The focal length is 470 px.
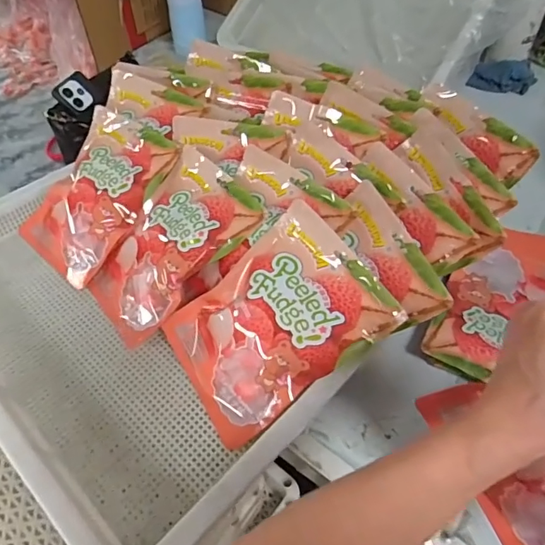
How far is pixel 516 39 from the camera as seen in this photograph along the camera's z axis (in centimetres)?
100.3

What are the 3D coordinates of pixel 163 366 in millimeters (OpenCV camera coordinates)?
(-120, 102, 516)

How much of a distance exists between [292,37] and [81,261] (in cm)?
75.7

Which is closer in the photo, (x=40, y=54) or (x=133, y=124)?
(x=133, y=124)

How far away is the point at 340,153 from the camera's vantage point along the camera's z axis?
1.807 feet

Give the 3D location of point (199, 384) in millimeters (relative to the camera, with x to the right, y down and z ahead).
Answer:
(-78, 118, 500)

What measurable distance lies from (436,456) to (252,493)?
400 millimetres

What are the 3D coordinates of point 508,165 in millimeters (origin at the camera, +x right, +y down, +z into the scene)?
(285, -131, 590)

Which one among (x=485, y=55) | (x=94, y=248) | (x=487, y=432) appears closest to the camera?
(x=487, y=432)

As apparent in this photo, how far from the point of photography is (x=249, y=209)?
0.531 metres

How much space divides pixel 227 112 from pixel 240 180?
0.428 feet

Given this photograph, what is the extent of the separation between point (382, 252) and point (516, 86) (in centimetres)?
74.7

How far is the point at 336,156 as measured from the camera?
0.553m

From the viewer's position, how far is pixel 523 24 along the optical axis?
3.196ft

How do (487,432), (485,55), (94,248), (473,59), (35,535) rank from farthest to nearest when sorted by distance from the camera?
(485,55), (473,59), (94,248), (35,535), (487,432)

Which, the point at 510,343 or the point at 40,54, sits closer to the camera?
the point at 510,343

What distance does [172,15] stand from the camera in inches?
41.25

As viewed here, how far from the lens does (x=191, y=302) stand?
0.522 metres

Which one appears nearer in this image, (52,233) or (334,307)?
(334,307)

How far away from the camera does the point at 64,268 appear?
1.973 ft

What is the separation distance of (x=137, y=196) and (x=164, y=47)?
29.59 inches

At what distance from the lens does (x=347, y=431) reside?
525mm

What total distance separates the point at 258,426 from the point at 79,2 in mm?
909
